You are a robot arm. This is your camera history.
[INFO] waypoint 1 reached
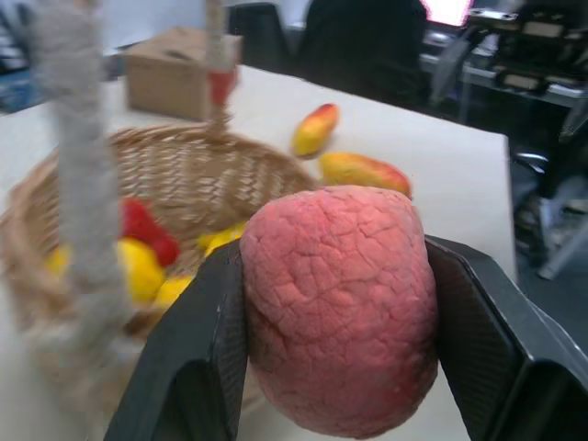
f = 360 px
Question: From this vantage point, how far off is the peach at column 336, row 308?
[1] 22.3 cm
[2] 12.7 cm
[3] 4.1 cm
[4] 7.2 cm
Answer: 4

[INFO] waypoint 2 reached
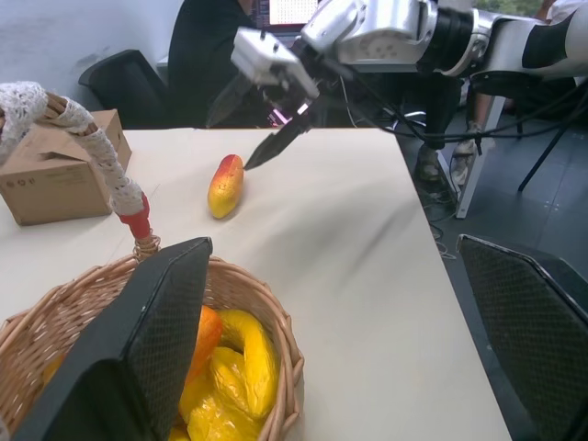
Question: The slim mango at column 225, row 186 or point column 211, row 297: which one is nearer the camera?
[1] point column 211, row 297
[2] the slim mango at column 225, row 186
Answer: 1

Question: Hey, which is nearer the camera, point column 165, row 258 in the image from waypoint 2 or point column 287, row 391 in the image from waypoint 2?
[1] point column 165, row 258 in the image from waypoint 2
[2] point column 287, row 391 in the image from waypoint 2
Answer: 1

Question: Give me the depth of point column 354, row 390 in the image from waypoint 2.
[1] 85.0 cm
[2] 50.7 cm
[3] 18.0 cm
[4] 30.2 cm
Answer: 4

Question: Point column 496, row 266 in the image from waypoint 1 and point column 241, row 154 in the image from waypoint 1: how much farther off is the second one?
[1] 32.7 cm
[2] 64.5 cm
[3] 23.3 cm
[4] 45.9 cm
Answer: 3

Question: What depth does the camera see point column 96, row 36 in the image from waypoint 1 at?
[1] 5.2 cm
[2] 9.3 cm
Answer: 2

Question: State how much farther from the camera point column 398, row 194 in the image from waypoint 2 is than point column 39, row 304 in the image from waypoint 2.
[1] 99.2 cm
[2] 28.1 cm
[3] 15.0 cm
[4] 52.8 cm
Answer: 2

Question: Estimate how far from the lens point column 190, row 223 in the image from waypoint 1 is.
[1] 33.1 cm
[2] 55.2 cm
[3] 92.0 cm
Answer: 1

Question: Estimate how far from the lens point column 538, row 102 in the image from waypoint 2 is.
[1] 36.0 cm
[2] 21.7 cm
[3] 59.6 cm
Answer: 1

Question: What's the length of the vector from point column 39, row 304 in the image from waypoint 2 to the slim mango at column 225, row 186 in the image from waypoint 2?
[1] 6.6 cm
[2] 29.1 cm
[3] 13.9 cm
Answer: 2

